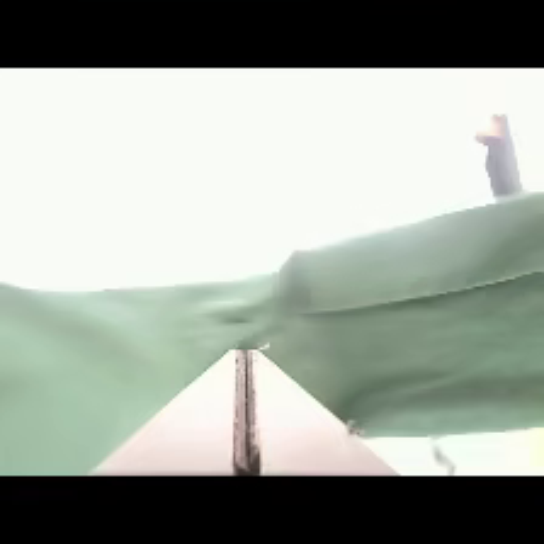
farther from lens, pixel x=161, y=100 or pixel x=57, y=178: pixel x=161, y=100
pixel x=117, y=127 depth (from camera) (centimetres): 38
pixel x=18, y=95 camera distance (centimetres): 32
